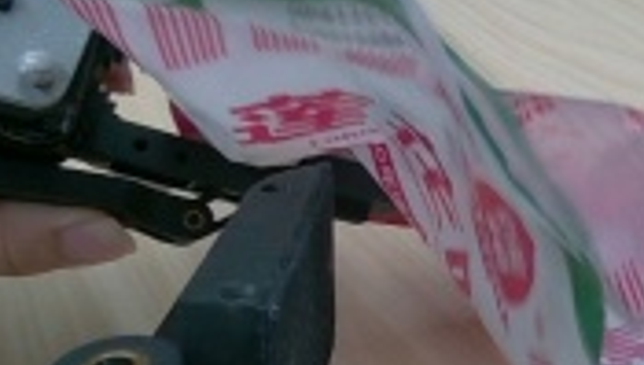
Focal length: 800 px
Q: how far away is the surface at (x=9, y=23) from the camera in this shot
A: Looks like 5.4 in.
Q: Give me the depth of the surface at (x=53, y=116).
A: Roughly 7.2 in from the viewpoint.
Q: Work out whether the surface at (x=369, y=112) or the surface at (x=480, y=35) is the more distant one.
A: It would be the surface at (x=480, y=35).
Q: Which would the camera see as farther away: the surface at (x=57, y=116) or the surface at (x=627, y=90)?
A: That's the surface at (x=627, y=90).
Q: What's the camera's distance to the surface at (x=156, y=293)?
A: I'd estimate 12.8 in.
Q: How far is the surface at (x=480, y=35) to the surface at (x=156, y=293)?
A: approx 8.1 in
